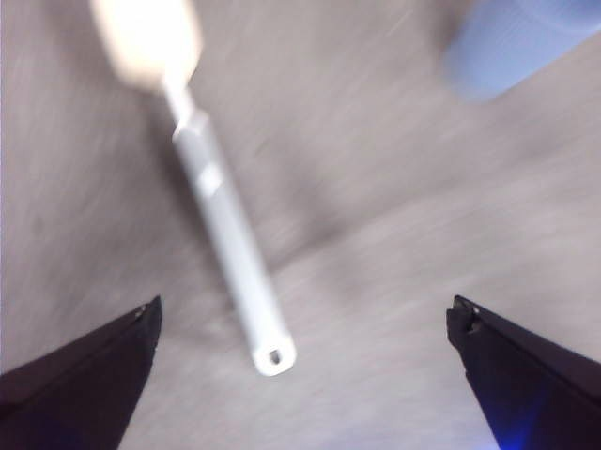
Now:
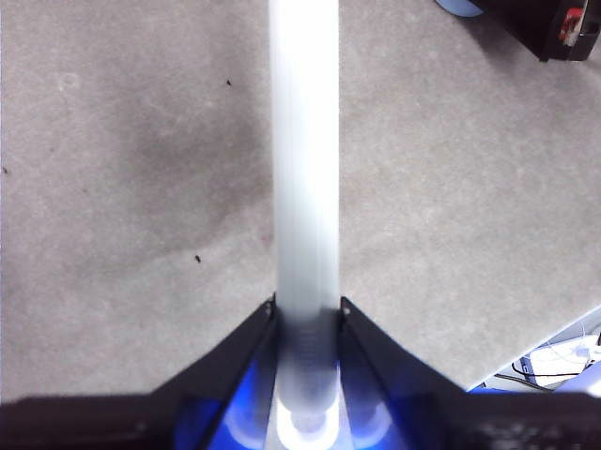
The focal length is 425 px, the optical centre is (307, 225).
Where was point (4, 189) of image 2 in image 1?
[37, 241]
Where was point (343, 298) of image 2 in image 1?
on the gripper
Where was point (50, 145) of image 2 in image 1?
[87, 199]
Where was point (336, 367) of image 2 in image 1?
moved
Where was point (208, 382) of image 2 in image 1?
on the gripper
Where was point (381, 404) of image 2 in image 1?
on the gripper
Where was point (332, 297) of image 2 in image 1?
moved
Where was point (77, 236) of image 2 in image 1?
[108, 293]
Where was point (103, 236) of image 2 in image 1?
[134, 294]
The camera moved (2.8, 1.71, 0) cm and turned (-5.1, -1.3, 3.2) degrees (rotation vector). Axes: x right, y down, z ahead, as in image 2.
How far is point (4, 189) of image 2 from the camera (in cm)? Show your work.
Match in image 1: (37, 241)
Lens distortion: small
Corrected for the turn = (37, 241) rotated by (5.1, 1.3, -3.2) degrees = (51, 218)
Parallax in x = 51 - 4 = 47 px
Pixels from centre = 51 - 307 = -256 px
Depth = (focal length × move right - pixels from centre × move ahead) / parallax = (425 × 2.8 - (-256) × 0) / 47 = (1190 - 0) / 47 = 1190 / 47 = 25.3 cm
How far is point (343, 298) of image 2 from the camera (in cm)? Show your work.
Match in image 1: it moves with the camera, so can't triangulate
Depth ≈ 12.9 cm
